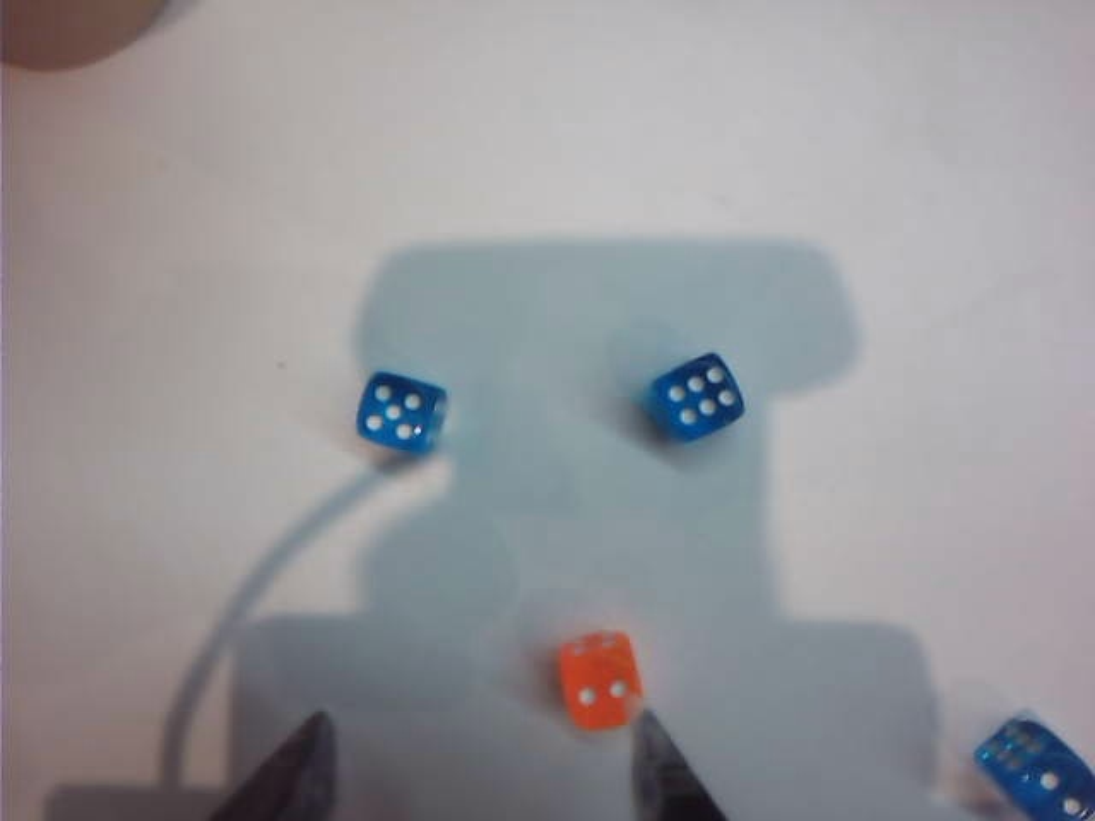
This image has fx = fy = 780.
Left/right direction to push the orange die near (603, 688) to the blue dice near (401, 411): left.
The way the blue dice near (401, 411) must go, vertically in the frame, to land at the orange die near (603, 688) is down.
